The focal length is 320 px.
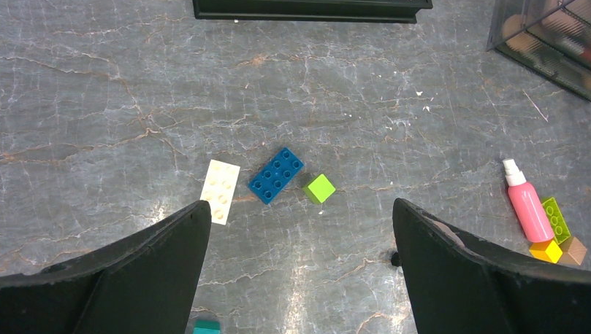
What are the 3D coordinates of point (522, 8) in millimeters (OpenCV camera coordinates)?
(337, -236, 454)

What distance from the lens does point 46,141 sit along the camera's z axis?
312 millimetres

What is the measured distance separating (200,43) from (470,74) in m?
0.40

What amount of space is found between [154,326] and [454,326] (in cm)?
8.7

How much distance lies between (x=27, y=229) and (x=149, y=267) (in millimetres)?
294

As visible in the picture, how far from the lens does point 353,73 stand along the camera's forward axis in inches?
16.56

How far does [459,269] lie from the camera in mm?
85

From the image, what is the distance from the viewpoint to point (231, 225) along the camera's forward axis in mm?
347

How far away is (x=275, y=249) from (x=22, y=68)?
314 mm

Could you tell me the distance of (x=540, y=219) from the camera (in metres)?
0.43

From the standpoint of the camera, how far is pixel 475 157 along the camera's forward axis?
456 mm

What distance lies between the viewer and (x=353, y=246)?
38.2 cm

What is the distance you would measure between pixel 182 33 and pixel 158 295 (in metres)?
0.34

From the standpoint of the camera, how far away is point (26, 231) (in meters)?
0.30

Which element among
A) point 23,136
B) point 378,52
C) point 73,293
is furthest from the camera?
point 378,52

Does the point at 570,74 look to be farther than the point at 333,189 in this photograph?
Yes

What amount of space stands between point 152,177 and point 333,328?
26.2cm

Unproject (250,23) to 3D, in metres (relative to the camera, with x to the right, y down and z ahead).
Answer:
(-0.056, -0.178, 0.391)

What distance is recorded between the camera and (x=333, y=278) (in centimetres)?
36.8

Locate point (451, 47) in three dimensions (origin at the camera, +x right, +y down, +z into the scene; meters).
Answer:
(0.240, -0.185, 0.476)

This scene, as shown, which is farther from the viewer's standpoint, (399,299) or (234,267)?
(399,299)

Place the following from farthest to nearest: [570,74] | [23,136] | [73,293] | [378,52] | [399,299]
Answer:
[570,74] > [378,52] > [399,299] > [23,136] > [73,293]
